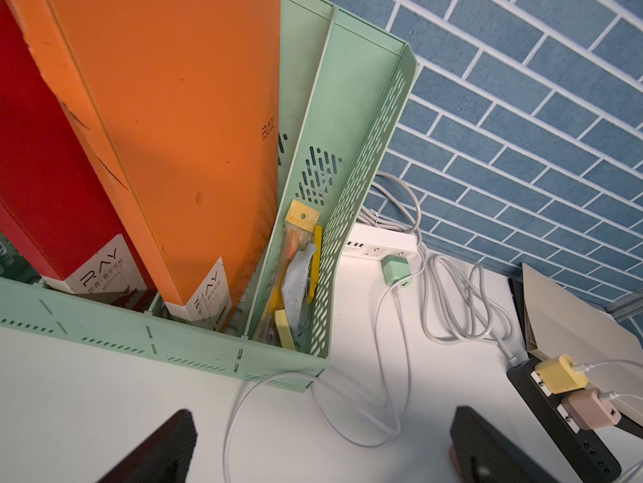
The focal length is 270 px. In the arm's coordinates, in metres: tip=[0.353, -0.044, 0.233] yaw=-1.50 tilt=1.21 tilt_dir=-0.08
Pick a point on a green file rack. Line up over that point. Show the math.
Green file rack: pixel (113, 330)
Where the gripper would land: (239, 473)
Error right in the image ≈ -0.133 m
Error up in the image ≈ 0.089 m
Image right, in the arm's axes = (cos(yaw), sin(yaw)) = (cos(-1.50), sin(-1.50)) = (0.071, -0.997)
Image up, in the arm's axes = (-sin(yaw), cos(yaw)) = (0.997, 0.071)
Move = error right * image right + error up * image up = -0.133 * (0.071, -0.997) + 0.089 * (0.997, 0.071) = (0.079, 0.139) m
Goal = tip + move = (0.353, -0.044) + (0.079, 0.139) = (0.432, 0.095) m
Length of the move = sqrt(0.079^2 + 0.139^2) = 0.160 m
Lined up to begin with (within 0.02 m)? 0.160 >= 0.02, so no
